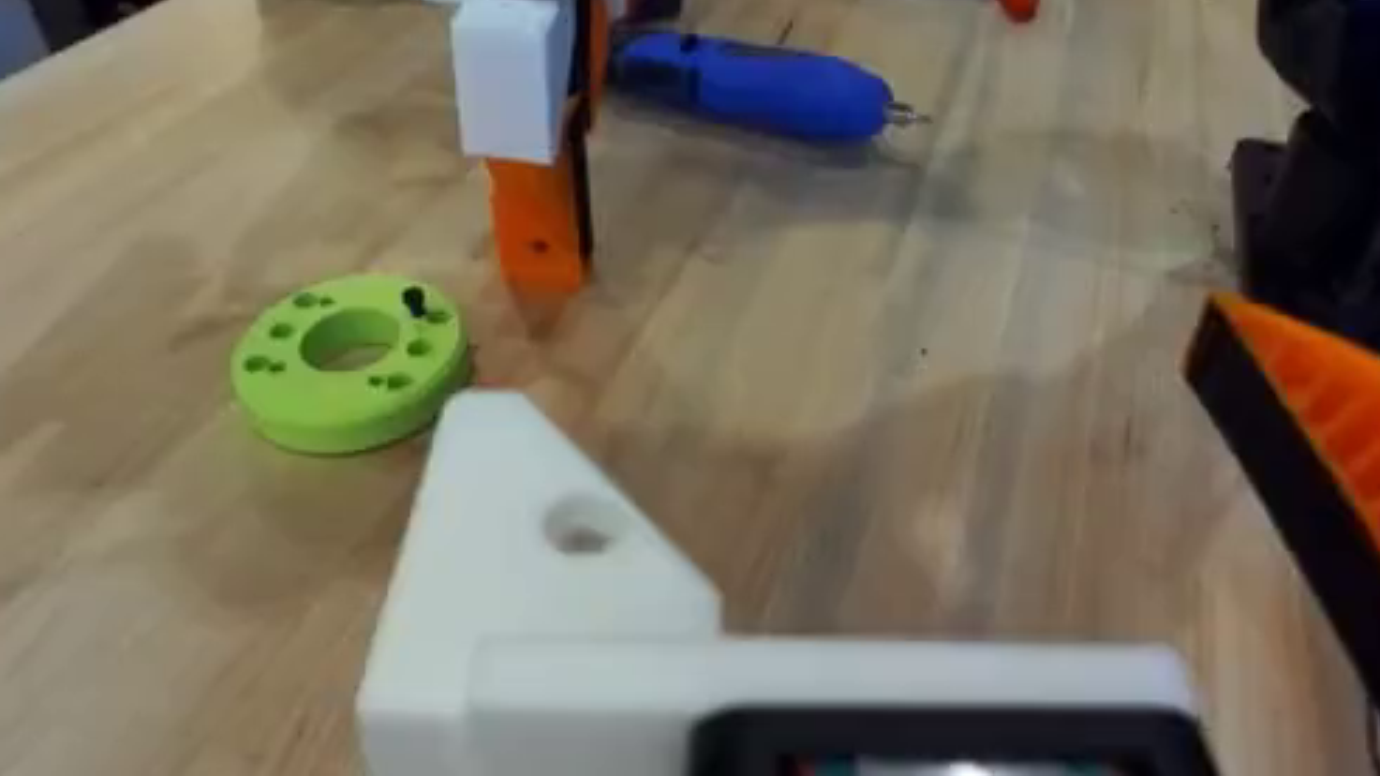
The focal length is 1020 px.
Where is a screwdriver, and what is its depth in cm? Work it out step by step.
Position in the image: (802, 97)
Edges: (759, 131), (776, 49)
Apparent span = √((776 - 759)² + (131 - 49)²) = 84 px
True span ≈ 4.5 cm
Distance = focal length · true span / apparent span = 1020 · 4.5 / 84 = 54.6 cm
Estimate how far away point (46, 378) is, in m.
0.410
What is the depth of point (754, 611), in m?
0.330
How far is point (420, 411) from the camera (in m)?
0.384
